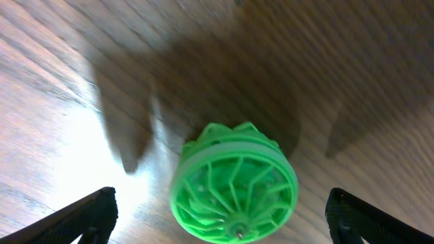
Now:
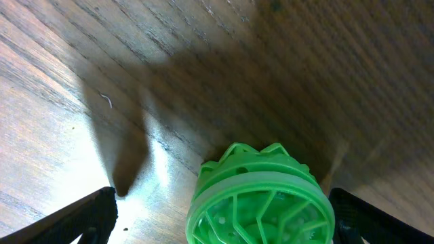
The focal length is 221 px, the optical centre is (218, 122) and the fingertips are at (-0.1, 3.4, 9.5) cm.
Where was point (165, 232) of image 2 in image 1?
[153, 212]
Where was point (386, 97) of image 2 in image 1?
[337, 78]
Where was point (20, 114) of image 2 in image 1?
[14, 103]
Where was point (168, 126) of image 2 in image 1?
[152, 110]
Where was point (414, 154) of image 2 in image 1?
[368, 129]
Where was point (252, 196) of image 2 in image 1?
[225, 165]
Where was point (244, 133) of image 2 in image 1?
[219, 114]
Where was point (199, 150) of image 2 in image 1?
[179, 132]
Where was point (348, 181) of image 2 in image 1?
[314, 155]
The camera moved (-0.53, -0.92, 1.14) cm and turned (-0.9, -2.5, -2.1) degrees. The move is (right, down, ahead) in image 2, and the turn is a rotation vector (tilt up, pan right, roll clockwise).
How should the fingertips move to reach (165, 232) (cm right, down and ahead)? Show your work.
Same point in image 1: (153, 212)
Lens distortion: small
Without the rotation = (153, 212) rotated by (0.9, 2.5, 2.1) degrees = (161, 205)
Parallax in y = 205 - 232 = -27 px
Pixels from centre = 205 - 122 = 83 px
Depth = (focal length * move down - pixels from centre * move ahead) / parallax = (221 * (-0.92) - 83 * 1.14) / (-27) = (-203.32 - 94.62) / (-27) = -297.94 / (-27) = 11.0 cm
Right of the camera = (x - centre x) * depth / focal length = (165 - 218) * 11.0 / 221 = -2.6 cm
Down from the camera = (y - centre y) * depth / focal length = (232 - 122) * 11.0 / 221 = 5.5 cm
Offset = (right, down, depth) - fingertips = (-2.6, 5.5, 11.0) - (-0.1, 3.4, 9.5) = (-2.5, 2.1, 1.5) cm
Is that point where the fingertips would close? no
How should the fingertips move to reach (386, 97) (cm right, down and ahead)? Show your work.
Same point in image 1: (337, 78)
Lens distortion: small
Without the rotation = (337, 78) rotated by (0.9, 2.5, 2.1) degrees = (352, 78)
Parallax in x = 352 - 386 = -34 px
Pixels from centre = 352 - 218 = 134 px
Depth = (focal length * move right - pixels from centre * move ahead) / parallax = (221 * (-0.53) - 134 * 1.14) / (-34) = (-117.13 - 152.76) / (-34) = -269.89 / (-34) = 7.9 cm
Right of the camera = (x - centre x) * depth / focal length = (386 - 218) * 7.9 / 221 = 6.0 cm
Down from the camera = (y - centre y) * depth / focal length = (97 - 122) * 7.9 / 221 = -0.9 cm
Offset = (right, down, depth) - fingertips = (6.0, -0.9, 7.9) - (-0.1, 3.4, 9.5) = (6.1, -4.3, -1.6) cm
Is that point where the fingertips would close? no
